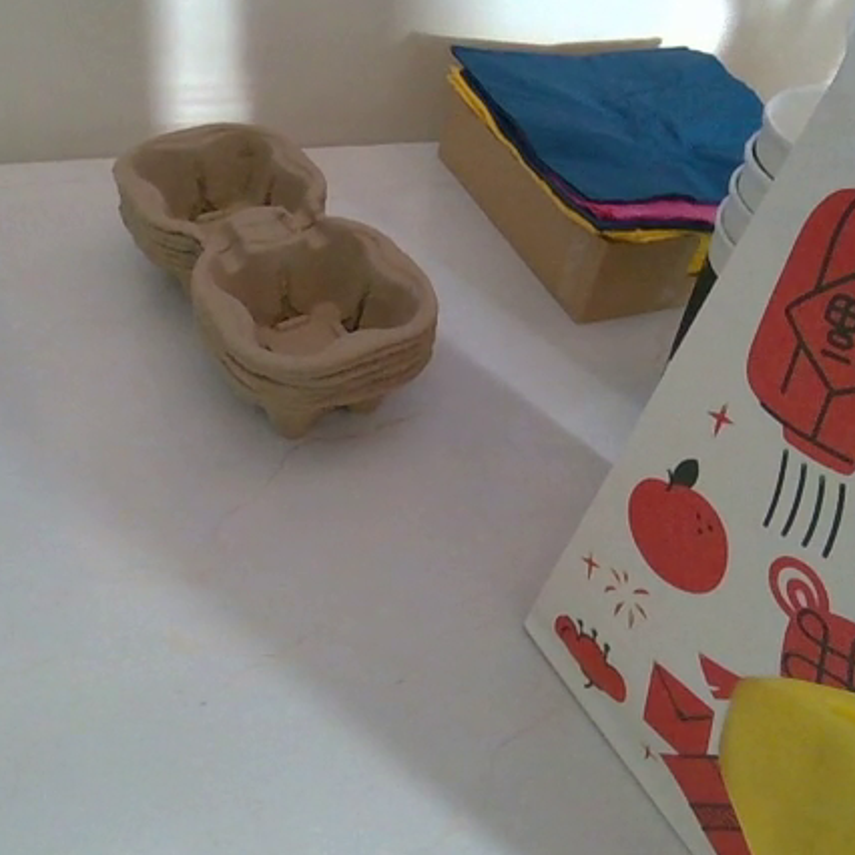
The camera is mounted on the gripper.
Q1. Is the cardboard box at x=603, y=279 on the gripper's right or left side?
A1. right

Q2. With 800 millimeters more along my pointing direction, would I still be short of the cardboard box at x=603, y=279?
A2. no

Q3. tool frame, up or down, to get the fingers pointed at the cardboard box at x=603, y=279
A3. down

